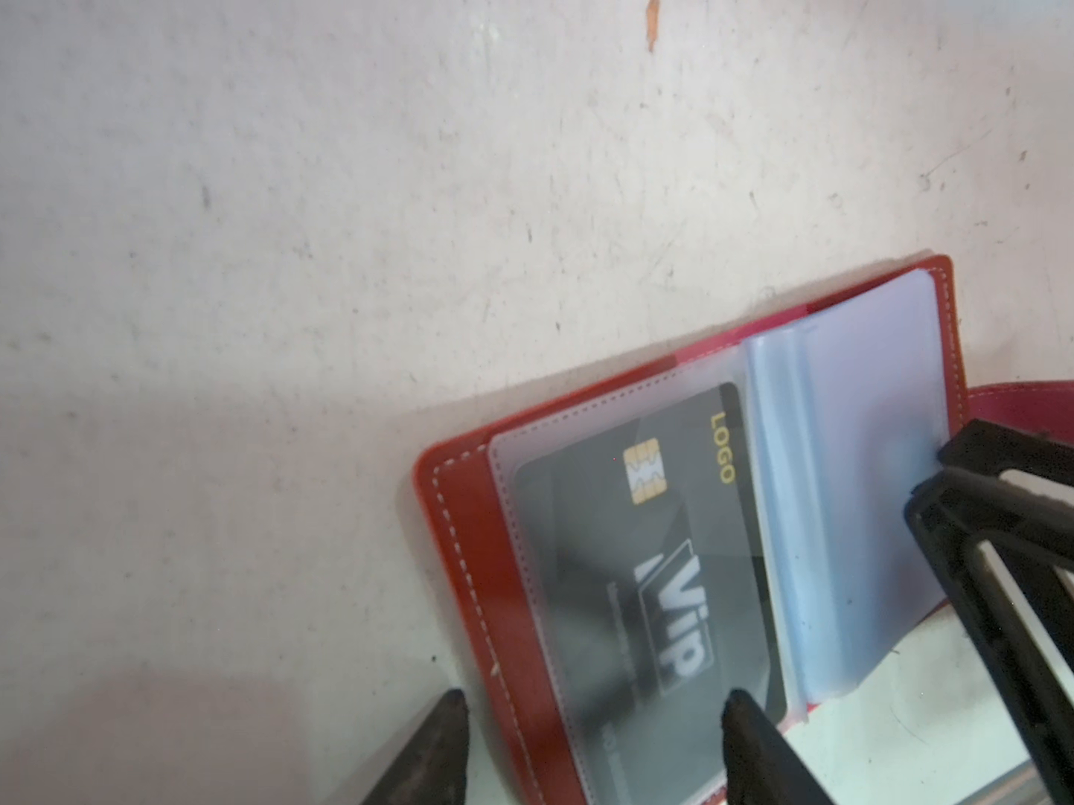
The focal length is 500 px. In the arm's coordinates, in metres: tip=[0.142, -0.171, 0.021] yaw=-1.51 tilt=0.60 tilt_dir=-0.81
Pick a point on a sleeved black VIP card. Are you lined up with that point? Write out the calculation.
Sleeved black VIP card: at (650, 579)
Going straight down, the gripper lands at: (577, 708)
Error right in the picture ≈ 0.016 m
Error up in the picture ≈ 0.022 m
Picture right, in the arm's axes = (cos(yaw), sin(yaw)) = (cos(-1.51), sin(-1.51)) = (0.061, -0.998)
Picture up, in the arm's axes = (-sin(yaw), cos(yaw)) = (0.998, 0.061)
Move = error right × picture right + error up × picture up = 0.016 × (0.061, -0.998) + 0.022 × (0.998, 0.061) = (0.023, -0.015) m
Target = tip + move = (0.142, -0.171) + (0.023, -0.015) = (0.165, -0.186) m
Distance to move = √(0.023² + (-0.015)²) = 0.027 m
Lined up (within 0.02 m)? 0.027 ≥ 0.02, so no
